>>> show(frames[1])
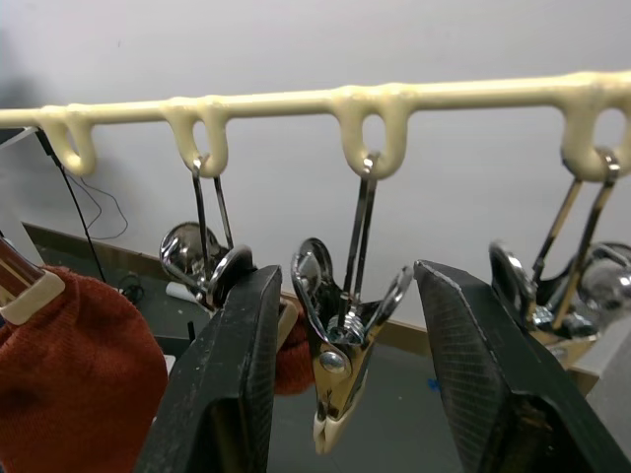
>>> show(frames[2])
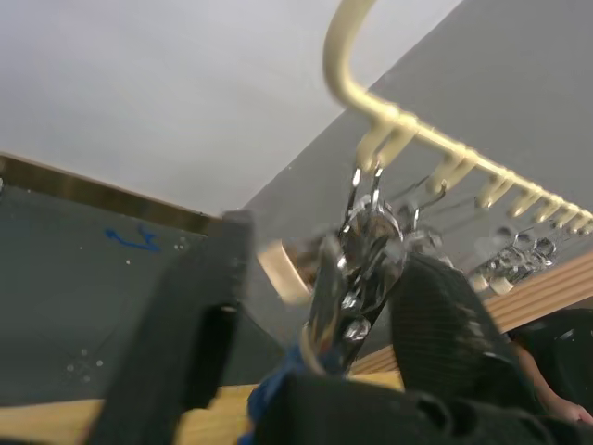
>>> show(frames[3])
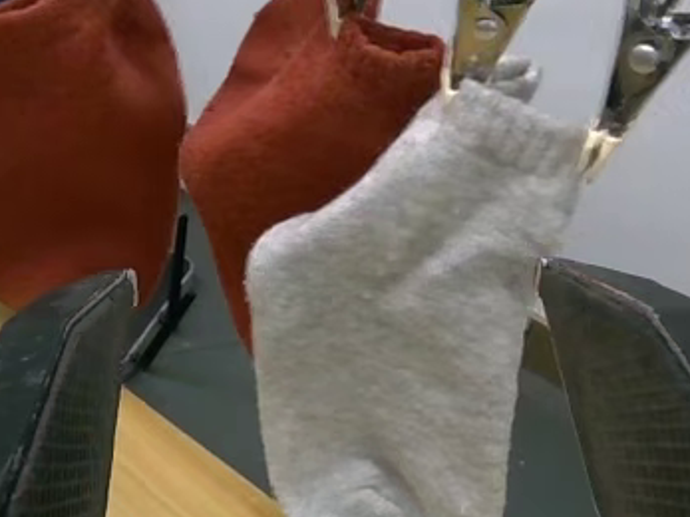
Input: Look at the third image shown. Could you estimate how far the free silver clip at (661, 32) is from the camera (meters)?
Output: 0.149 m
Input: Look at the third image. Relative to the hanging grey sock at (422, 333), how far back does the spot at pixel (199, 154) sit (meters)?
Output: 0.043 m
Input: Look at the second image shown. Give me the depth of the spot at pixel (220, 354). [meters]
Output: 0.064 m
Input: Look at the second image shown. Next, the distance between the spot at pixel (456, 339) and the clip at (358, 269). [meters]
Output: 0.028 m
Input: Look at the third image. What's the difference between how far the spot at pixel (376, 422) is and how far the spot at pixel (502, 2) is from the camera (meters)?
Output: 0.085 m
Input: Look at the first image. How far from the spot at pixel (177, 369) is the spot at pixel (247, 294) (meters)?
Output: 0.021 m
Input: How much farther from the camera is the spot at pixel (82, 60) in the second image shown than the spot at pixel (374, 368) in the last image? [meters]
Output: 0.475 m
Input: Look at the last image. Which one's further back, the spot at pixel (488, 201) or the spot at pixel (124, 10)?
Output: The spot at pixel (124, 10)
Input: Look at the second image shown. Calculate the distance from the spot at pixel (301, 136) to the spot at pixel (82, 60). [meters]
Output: 0.587 m
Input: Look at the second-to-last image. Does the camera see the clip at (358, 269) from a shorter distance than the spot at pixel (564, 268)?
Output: Yes
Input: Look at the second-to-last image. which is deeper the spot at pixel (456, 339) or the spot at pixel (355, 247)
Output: The spot at pixel (355, 247)
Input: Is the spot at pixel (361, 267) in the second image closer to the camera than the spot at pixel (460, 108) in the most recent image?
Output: Yes
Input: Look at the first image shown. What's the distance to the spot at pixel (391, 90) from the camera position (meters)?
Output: 0.092 m
